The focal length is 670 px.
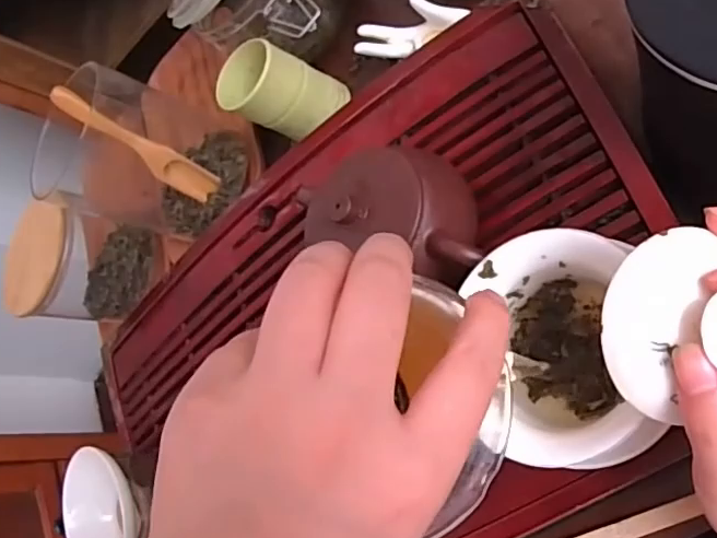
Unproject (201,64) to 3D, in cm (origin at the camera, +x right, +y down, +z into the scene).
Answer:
(-16.1, -19.7, 61.9)

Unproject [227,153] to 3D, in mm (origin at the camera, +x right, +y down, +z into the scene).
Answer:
(-110, -95, 536)

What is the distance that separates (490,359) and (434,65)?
239 mm

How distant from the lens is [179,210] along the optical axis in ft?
1.805

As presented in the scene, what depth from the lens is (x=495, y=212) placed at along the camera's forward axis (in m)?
0.340

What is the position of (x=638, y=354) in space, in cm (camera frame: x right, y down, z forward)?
(8.7, 2.5, 19.4)

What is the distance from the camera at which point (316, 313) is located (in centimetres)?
18.3

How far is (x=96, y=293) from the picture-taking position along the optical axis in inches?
23.25

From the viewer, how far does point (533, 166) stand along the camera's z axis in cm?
33.2

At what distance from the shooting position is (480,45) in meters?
0.368

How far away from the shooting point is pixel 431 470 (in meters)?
0.169

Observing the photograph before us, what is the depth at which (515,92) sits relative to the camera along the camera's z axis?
34.6 cm

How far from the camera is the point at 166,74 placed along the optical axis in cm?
64.2
